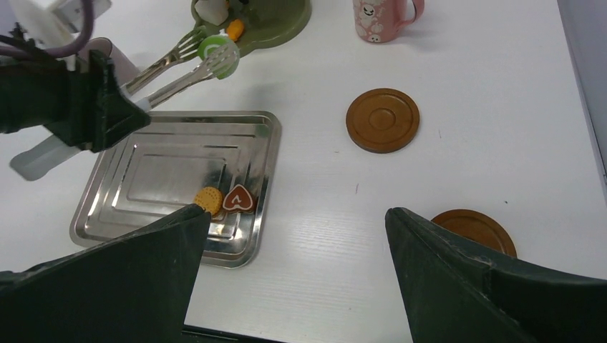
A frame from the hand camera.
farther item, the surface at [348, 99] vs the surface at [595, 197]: The surface at [348, 99]
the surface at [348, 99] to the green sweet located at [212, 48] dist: 0.222 metres
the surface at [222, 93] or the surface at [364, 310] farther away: The surface at [222, 93]
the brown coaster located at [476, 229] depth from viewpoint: 0.381 metres
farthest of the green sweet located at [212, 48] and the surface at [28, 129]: The surface at [28, 129]
